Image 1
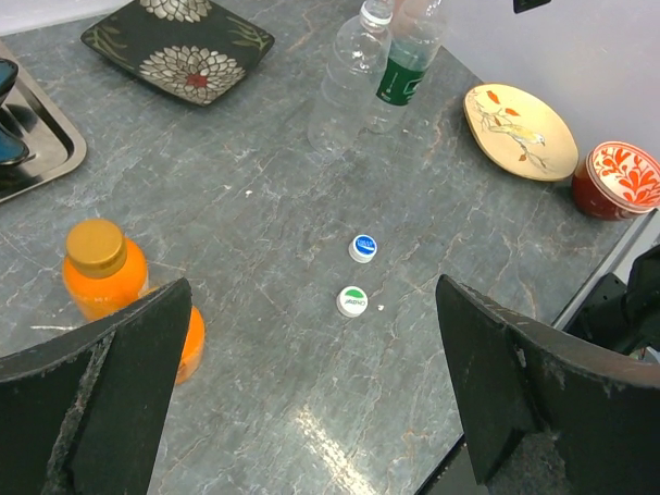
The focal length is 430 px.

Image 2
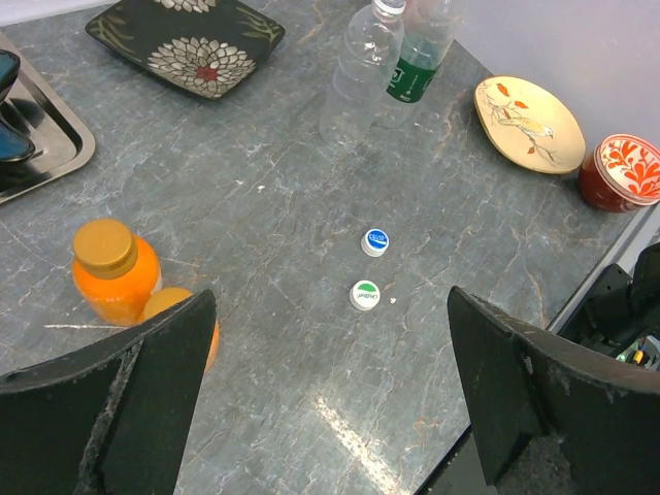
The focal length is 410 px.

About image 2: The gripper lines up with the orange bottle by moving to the left.
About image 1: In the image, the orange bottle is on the left.
